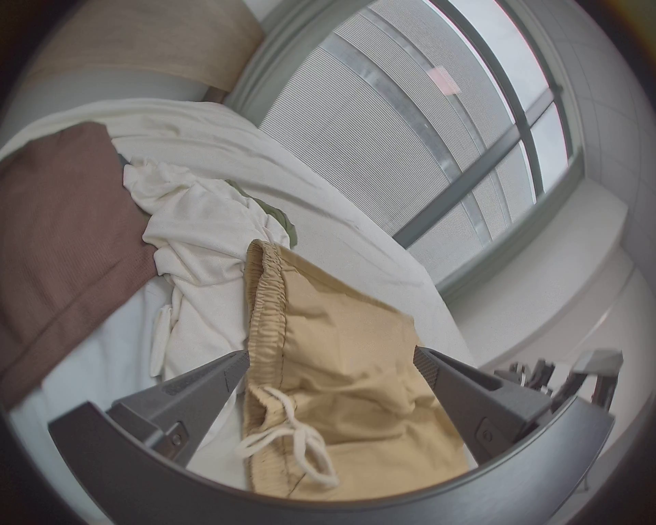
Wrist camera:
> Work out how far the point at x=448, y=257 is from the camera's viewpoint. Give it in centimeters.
~151.6cm.
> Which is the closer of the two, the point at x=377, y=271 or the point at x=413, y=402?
The point at x=413, y=402.
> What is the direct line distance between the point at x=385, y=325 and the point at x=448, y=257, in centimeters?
~156.4cm.
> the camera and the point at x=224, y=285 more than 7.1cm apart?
Yes.
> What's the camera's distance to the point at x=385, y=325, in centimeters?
~36.2cm.
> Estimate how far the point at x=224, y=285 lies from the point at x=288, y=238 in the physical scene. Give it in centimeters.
~14.3cm.
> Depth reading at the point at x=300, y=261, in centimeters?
~22.9cm.
